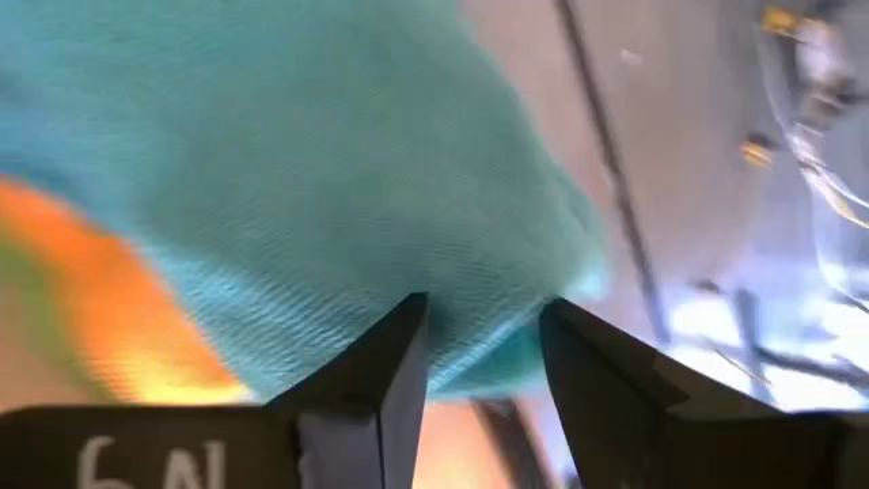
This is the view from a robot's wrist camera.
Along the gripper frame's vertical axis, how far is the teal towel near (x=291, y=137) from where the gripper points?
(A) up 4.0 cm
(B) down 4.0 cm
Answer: A
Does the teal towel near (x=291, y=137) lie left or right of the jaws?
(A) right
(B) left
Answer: B
